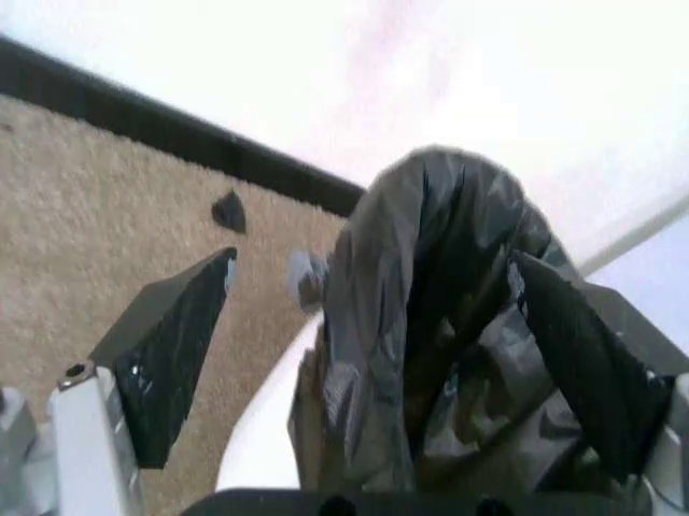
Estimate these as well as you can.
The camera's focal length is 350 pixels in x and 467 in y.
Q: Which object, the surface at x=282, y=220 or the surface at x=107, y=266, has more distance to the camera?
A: surface at x=282, y=220
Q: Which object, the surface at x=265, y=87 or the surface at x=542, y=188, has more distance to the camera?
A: surface at x=542, y=188
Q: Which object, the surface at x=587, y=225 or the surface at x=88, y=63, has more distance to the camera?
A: surface at x=587, y=225
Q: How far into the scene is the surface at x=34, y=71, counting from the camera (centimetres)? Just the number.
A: 32.4
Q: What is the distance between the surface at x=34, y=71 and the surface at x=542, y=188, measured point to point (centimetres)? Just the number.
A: 67.8
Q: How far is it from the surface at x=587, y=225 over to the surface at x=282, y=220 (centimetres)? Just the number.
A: 59.7
